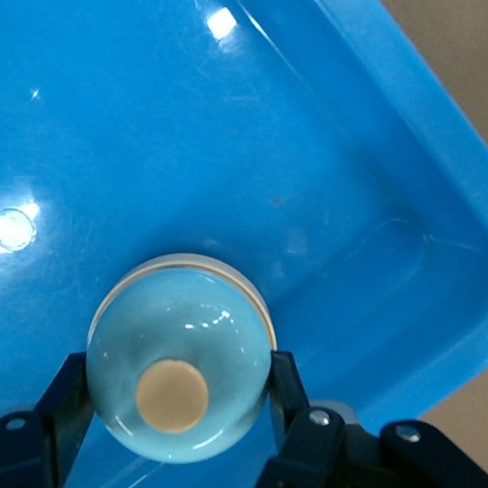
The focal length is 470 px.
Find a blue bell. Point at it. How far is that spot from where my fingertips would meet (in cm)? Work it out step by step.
Where the fingertips would meet: pixel (178, 373), depth ≈ 16.4 cm
Blue bell: pixel (178, 358), depth ≈ 13.1 cm
Ahead = object depth - fingertip depth = 13.1 - 16.4 = -3.3 cm
Right of the fingertips ≈ 0.2 cm
Down from the fingertips ≈ -1.6 cm
Distance = √(ahead² + right² + down²) = √((-3.3)² + 0.2² + (-1.6)²) = 3.7 cm
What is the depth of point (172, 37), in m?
0.16
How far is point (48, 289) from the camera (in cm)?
17.5
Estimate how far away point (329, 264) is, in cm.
17.2
